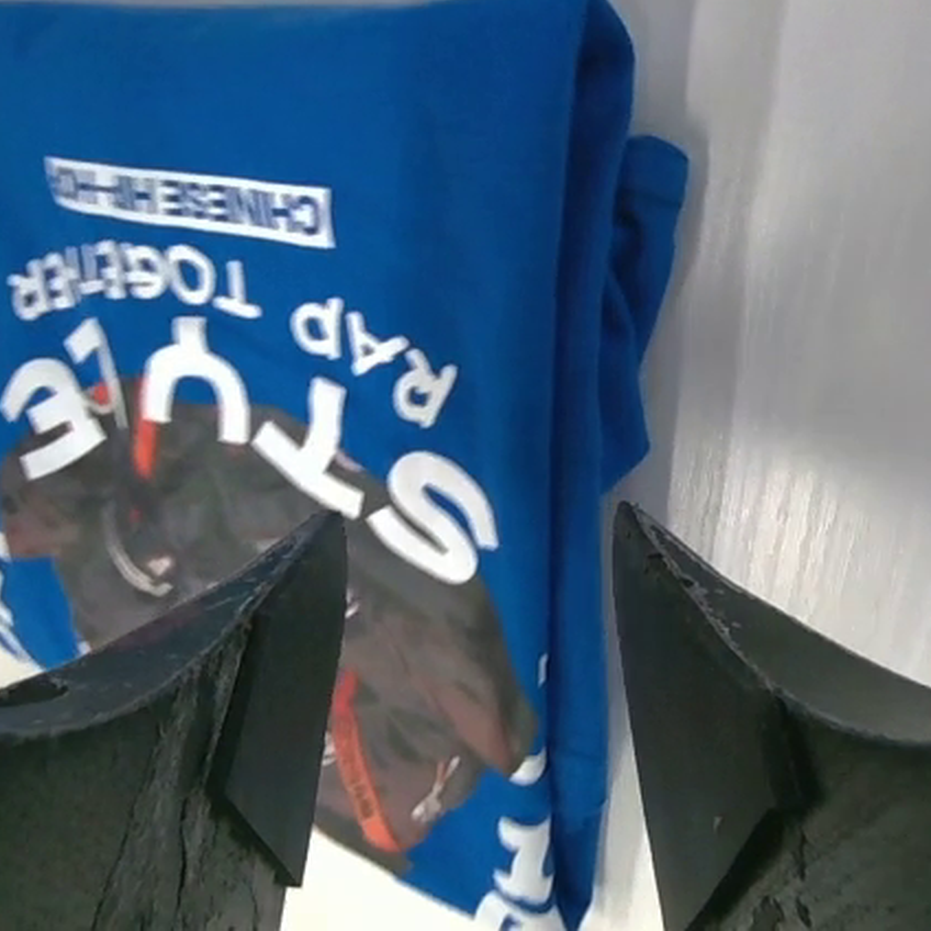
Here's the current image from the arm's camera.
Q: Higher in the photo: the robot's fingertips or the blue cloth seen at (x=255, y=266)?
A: The blue cloth seen at (x=255, y=266).
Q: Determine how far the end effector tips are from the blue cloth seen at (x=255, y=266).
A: Approximately 2.9 in.
